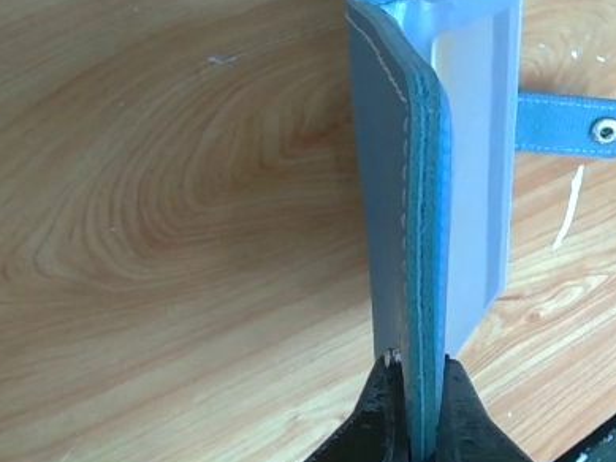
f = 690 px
Operator: So how far away from us is point 545,5 in this picture? (in cm) No need to be exact.
Robot: 23 centimeters
Operator: i need the depth for point 499,146
(in cm) No need to be exact.
Robot: 19 centimeters
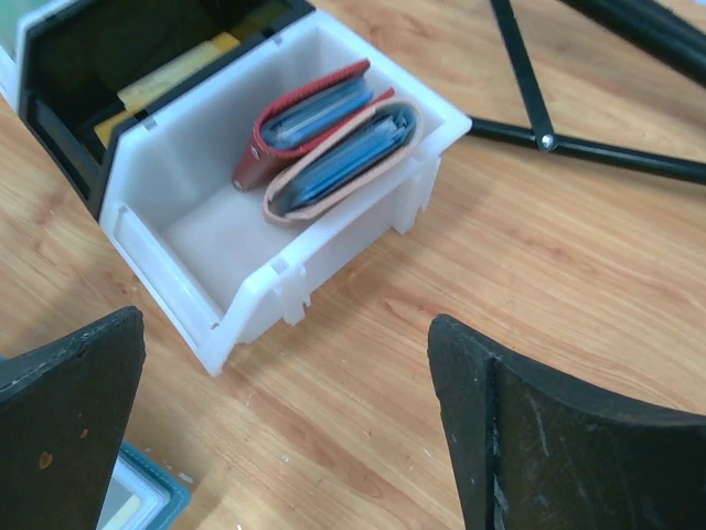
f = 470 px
Operator: So how far away from us is point 487,484 in this picture? (in cm) No need to be exact.
Robot: 10 centimeters
Operator: i need the depth for point 566,30
(in cm) No need to be exact.
Robot: 38 centimeters
